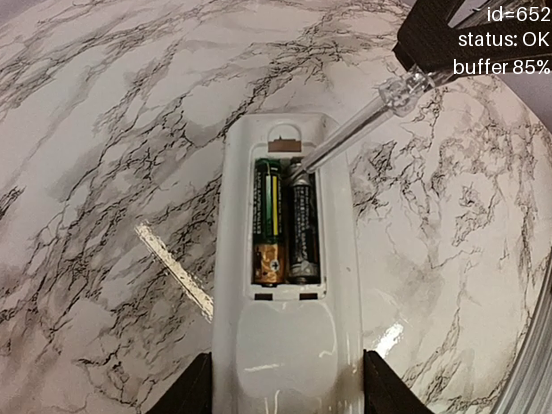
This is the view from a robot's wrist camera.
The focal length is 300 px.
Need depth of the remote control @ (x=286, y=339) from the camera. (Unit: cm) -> 8.1 centimeters
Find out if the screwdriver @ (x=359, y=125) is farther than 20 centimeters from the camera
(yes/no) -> No
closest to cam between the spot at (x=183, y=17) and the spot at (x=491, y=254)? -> The spot at (x=491, y=254)
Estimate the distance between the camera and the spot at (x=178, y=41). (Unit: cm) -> 25.7 centimeters
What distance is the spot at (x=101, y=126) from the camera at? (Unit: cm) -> 20.6 centimeters
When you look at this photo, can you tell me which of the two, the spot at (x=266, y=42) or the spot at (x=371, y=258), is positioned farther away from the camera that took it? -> The spot at (x=266, y=42)
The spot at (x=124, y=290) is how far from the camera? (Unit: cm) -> 16.3 centimeters
